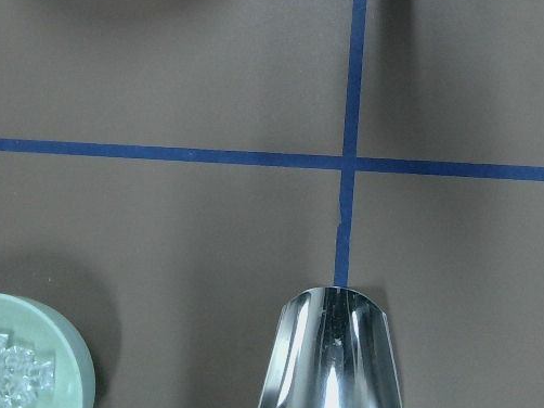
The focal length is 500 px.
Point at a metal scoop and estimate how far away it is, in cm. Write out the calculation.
Position in the image: (329, 398)
Endpoints: (268, 370), (394, 370)
Apparent span = 394 − 268 = 126 px
Actual span ≈ 8.5 cm
Distance from the camera = focal length × actual span ÷ apparent span = 500 × 8.5 ÷ 126 = 33.7 cm
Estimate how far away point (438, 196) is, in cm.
36.0
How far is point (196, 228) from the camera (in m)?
0.375
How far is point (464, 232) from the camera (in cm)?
35.6
